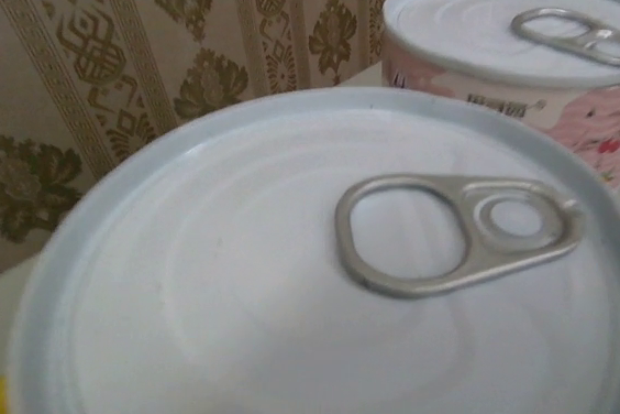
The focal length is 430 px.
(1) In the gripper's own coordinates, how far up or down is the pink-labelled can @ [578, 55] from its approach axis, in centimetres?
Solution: Up by 5.7 cm.
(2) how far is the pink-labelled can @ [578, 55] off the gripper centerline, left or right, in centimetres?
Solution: Right by 5.0 cm.
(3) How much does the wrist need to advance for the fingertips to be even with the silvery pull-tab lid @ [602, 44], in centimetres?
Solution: 3.4 cm.
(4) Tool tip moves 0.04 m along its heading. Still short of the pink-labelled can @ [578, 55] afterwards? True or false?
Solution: False.
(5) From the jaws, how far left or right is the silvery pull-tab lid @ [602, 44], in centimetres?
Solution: Right by 5.8 cm.
